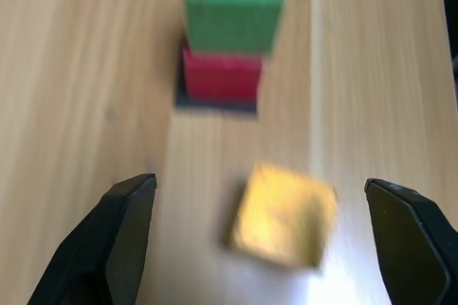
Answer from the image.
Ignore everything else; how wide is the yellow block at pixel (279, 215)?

around 42 mm

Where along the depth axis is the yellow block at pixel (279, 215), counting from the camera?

around 161 mm

